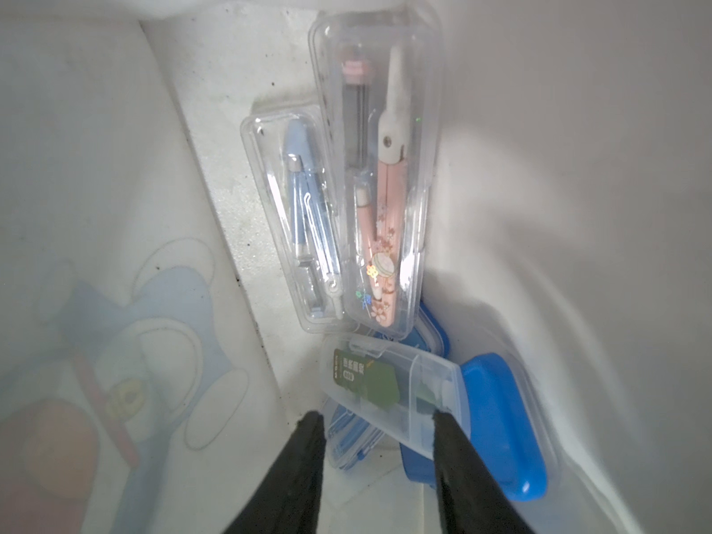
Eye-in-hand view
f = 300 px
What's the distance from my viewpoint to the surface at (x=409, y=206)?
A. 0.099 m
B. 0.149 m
B. 0.149 m
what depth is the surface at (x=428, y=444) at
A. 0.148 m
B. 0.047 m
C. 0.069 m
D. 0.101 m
A. 0.148 m
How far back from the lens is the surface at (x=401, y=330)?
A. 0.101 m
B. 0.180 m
B. 0.180 m
